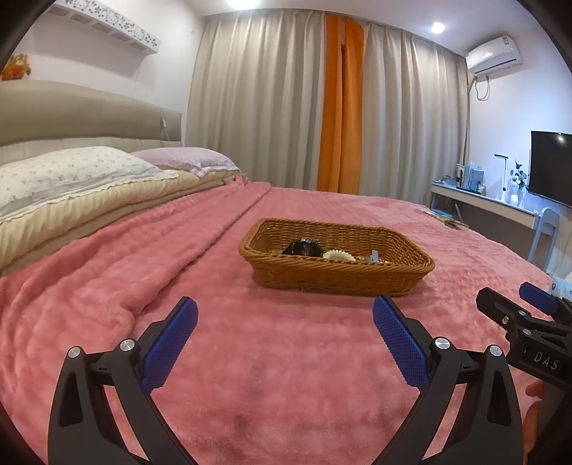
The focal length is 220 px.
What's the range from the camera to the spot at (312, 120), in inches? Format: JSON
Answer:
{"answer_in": 74.2}
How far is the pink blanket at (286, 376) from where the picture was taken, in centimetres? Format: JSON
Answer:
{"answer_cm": 16.6}
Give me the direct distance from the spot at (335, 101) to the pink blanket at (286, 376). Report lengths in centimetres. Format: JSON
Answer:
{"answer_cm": 223.1}
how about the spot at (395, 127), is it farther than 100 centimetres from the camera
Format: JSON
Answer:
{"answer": true}
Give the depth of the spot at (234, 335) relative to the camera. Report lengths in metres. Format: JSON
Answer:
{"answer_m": 0.210}
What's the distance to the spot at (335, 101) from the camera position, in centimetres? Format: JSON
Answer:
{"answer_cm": 180.5}
